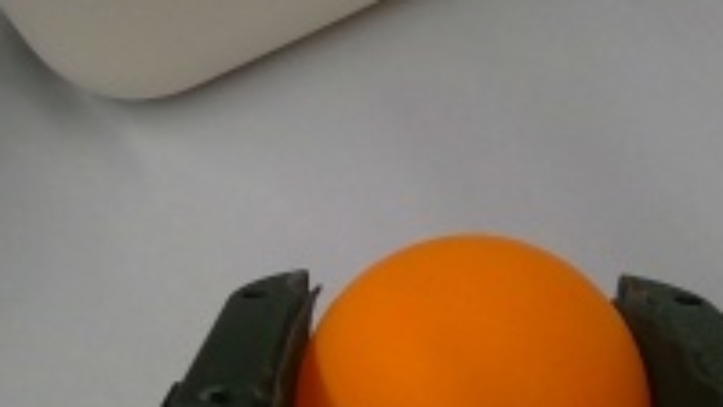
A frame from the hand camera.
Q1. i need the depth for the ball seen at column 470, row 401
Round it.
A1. 7 centimeters

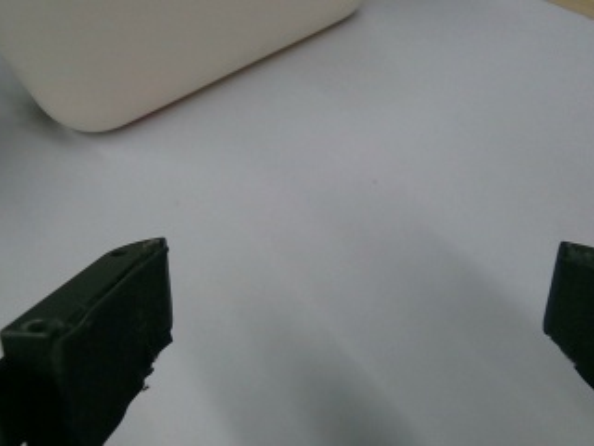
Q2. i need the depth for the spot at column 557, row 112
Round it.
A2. 23 centimeters

